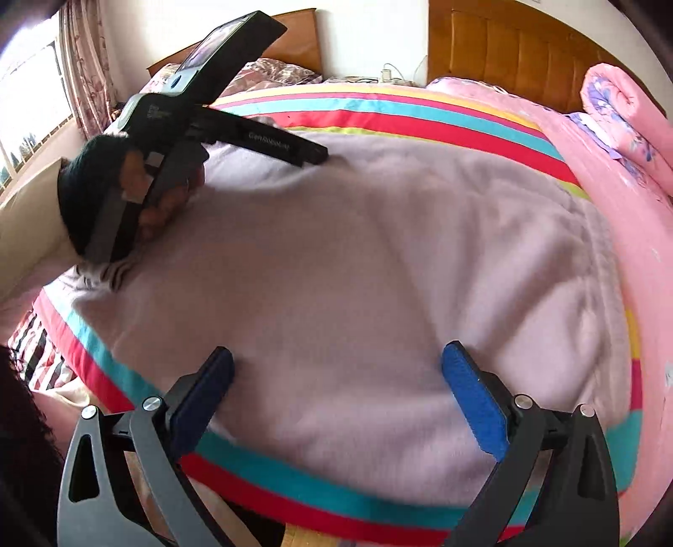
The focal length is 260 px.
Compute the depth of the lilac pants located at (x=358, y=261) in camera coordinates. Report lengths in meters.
0.141 m
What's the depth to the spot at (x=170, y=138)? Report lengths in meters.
0.125 m
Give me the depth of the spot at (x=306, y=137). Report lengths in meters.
0.245 m
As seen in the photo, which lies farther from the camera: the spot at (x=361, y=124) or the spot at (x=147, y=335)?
The spot at (x=361, y=124)
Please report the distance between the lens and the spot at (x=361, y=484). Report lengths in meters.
0.081 m
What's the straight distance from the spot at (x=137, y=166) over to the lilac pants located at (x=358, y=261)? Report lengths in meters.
0.171 m
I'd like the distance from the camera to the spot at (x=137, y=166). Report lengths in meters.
0.133 m
